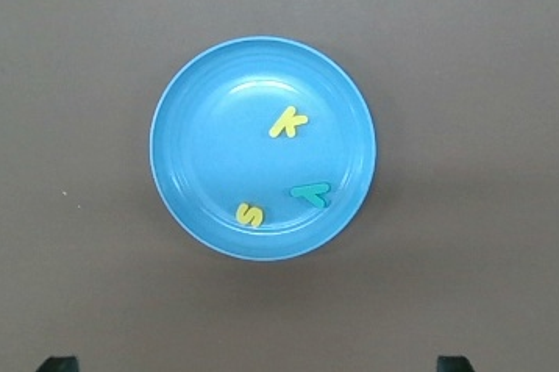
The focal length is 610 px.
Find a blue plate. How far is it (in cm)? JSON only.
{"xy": [264, 143], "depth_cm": 54.5}
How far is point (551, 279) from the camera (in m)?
0.561
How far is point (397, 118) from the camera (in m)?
0.544
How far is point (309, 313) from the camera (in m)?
0.571
